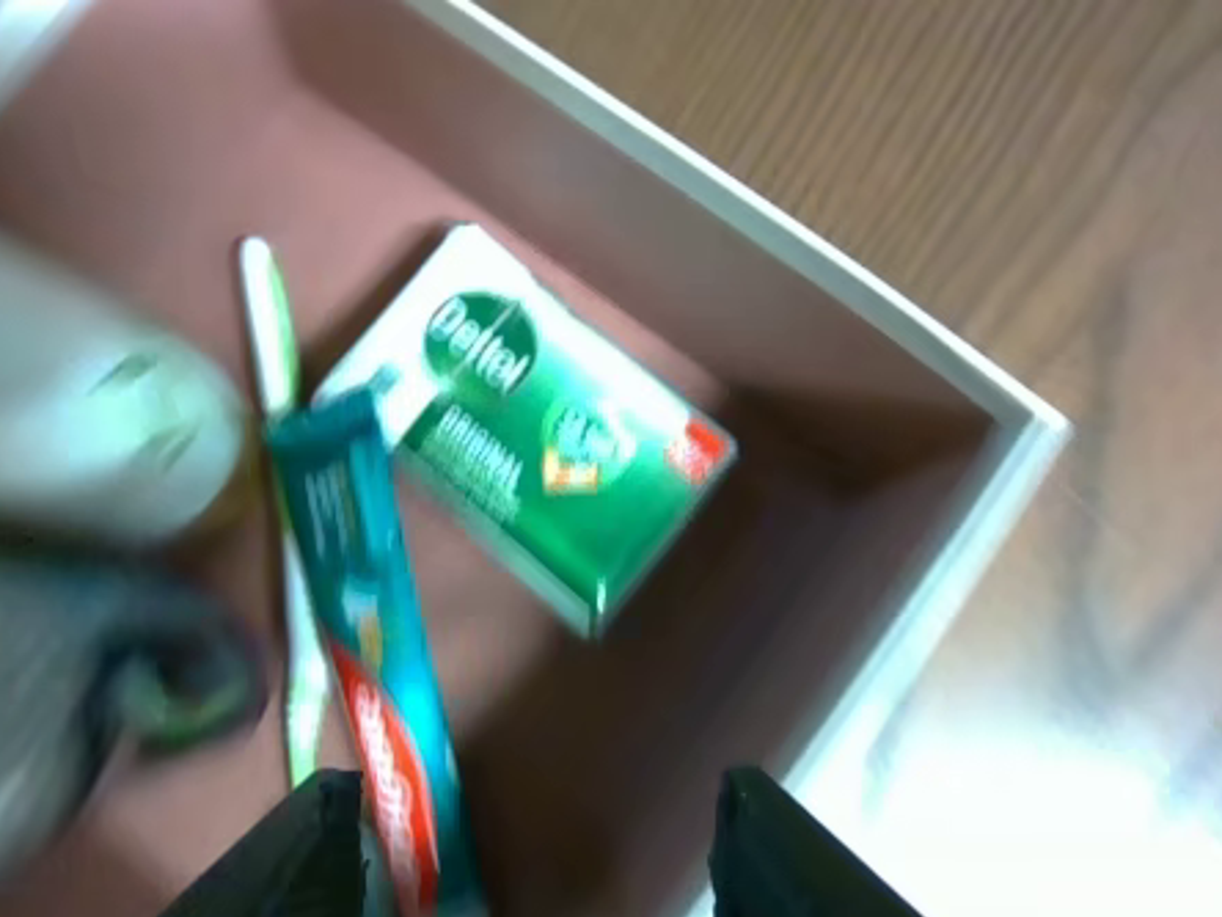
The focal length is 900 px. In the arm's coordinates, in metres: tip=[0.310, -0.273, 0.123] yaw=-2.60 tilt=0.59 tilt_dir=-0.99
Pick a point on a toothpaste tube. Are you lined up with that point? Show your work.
Toothpaste tube: pixel (328, 450)
Spot straight below the gripper: (524, 702)
Offset right in the image ~ -0.045 m
Offset up in the image ~ 0.059 m
Image right, in the arm's axes = (cos(yaw), sin(yaw)) = (cos(-2.60), sin(-2.60)) = (-0.857, -0.516)
Image up, in the arm's axes = (-sin(yaw), cos(yaw)) = (0.516, -0.857)
Move = offset right * image right + offset up * image up = -0.045 * (-0.857, -0.516) + 0.059 * (0.516, -0.857) = (0.069, -0.027) m
New position = tip + move = (0.310, -0.273) + (0.069, -0.027) = (0.379, -0.300) m
Length of the move = sqrt(0.069**2 + (-0.027)**2) = 0.074 m
Lined up (within 0.02 m)? 0.074 >= 0.02, so no
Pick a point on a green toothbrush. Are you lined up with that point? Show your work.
Green toothbrush: pixel (262, 279)
Spot straight below the gripper: (524, 702)
Offset right in the image ~ -0.071 m
Offset up in the image ~ 0.111 m
Image right, in the arm's axes = (cos(yaw), sin(yaw)) = (cos(-2.60), sin(-2.60)) = (-0.857, -0.516)
Image up, in the arm's axes = (-sin(yaw), cos(yaw)) = (0.516, -0.857)
Move = offset right * image right + offset up * image up = -0.071 * (-0.857, -0.516) + 0.111 * (0.516, -0.857) = (0.118, -0.058) m
New position = tip + move = (0.310, -0.273) + (0.118, -0.058) = (0.428, -0.331) m
Length of the move = sqrt(0.118**2 + (-0.058)**2) = 0.131 m
Lined up (within 0.02 m)? 0.131 >= 0.02, so no
